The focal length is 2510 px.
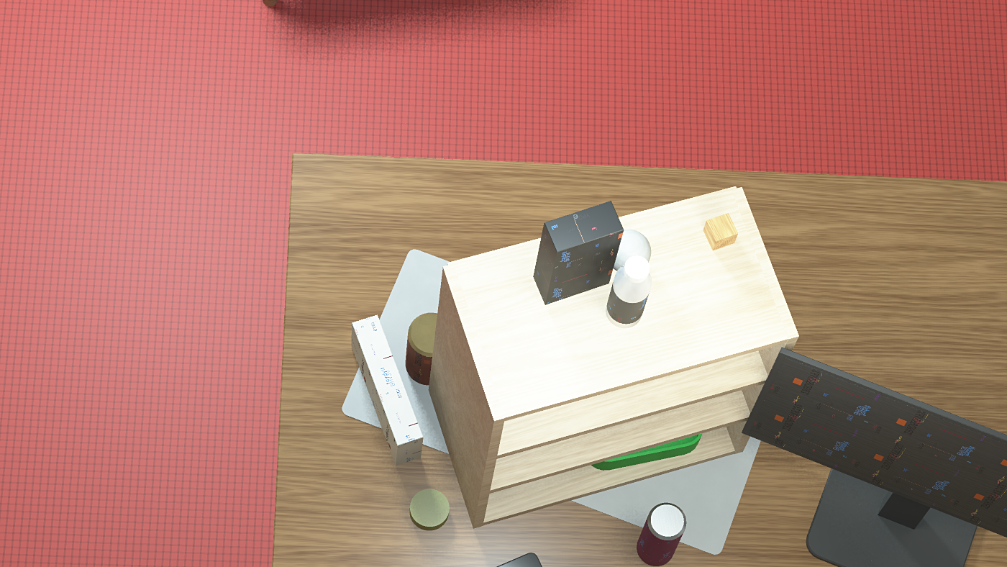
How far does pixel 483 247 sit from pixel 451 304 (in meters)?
0.503

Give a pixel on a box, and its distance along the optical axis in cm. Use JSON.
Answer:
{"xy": [577, 252], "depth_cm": 302.1}

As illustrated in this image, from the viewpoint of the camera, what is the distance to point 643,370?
10.247 feet

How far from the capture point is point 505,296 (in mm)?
3149

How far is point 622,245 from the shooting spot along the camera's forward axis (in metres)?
3.127

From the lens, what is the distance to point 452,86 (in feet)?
15.788

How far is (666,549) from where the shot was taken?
3.418 meters

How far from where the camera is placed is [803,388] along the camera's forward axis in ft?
10.573

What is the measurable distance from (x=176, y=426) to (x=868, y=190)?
1424mm

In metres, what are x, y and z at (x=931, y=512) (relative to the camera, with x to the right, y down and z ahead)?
(0.606, 0.324, 3.546)

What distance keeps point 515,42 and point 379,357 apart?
149.0 centimetres

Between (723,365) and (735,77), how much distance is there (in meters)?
1.659

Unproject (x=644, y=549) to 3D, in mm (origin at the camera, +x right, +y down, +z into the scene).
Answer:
(194, 366, 3455)

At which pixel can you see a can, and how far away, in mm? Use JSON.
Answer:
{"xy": [661, 534], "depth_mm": 3376}

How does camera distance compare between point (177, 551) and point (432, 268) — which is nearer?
point (432, 268)

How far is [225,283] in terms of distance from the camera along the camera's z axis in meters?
4.625

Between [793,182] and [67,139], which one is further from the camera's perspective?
[67,139]

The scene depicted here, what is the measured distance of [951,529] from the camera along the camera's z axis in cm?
353.9
